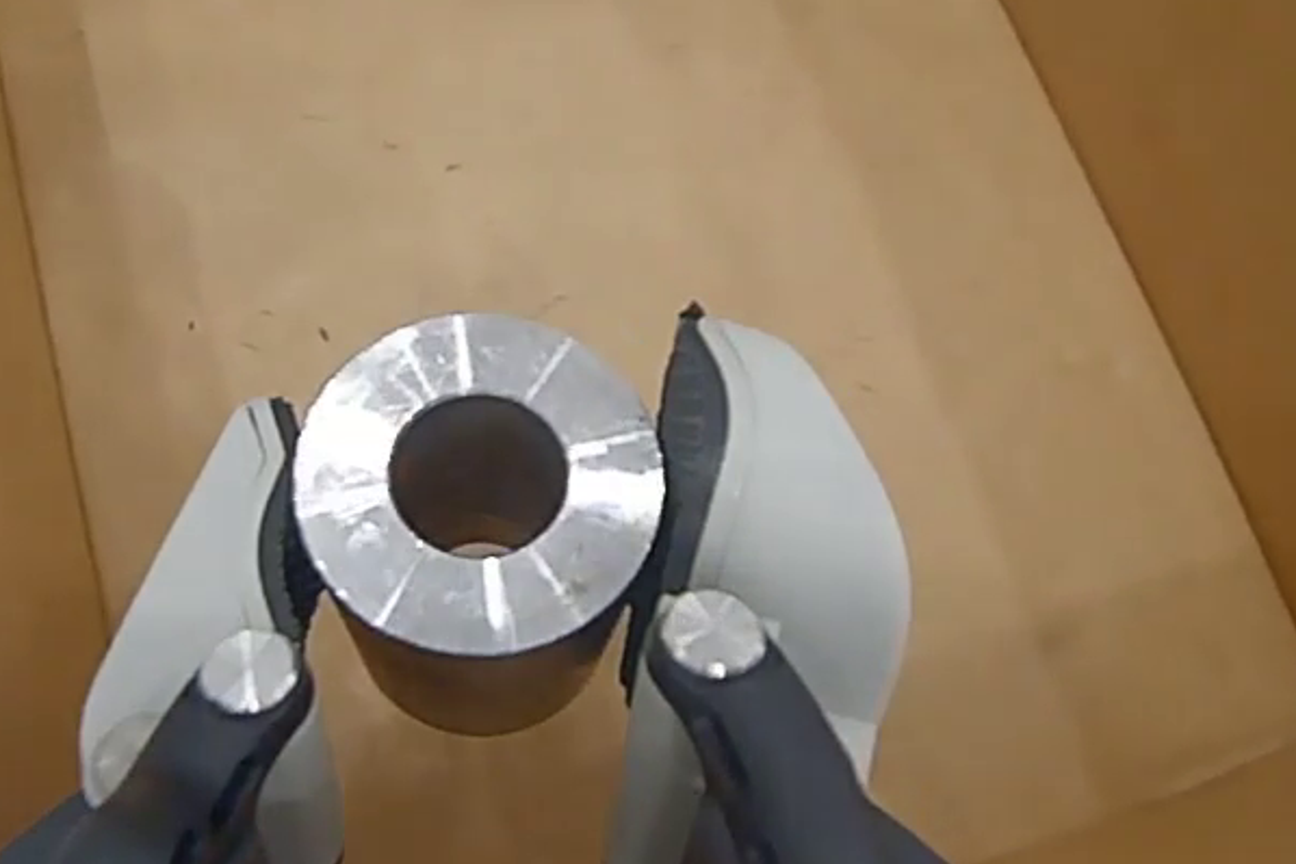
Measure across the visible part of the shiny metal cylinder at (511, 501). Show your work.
Real span ~ 3.7 cm
Edges: (334, 595), (654, 426)
Span in pixels = sqrt((654 - 334)**2 + (595 - 426)**2) = 362 px
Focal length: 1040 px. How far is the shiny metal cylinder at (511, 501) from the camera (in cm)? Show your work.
Distance from the camera = focal length * real span / span in pixels = 1040 * 3.7 / 362 = 10.6 cm
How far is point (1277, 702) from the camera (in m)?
0.17
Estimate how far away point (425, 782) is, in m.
0.17
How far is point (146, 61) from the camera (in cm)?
20.8
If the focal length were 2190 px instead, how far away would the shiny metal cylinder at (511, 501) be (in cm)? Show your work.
Distance from the camera = focal length * real span / span in pixels = 2190 * 3.7 / 362 = 22.4 cm
